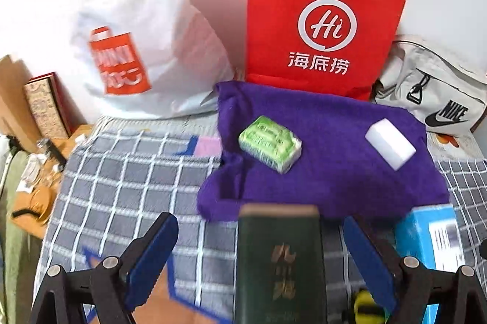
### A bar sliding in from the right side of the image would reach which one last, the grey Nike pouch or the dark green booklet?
The dark green booklet

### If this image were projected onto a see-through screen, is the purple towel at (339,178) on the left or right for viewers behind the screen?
Left

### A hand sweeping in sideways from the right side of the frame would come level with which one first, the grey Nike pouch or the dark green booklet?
The grey Nike pouch

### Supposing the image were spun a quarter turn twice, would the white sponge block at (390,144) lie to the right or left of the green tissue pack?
Left

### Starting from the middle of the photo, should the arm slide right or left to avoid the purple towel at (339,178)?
Left

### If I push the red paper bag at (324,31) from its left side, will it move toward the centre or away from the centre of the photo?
Away from the centre

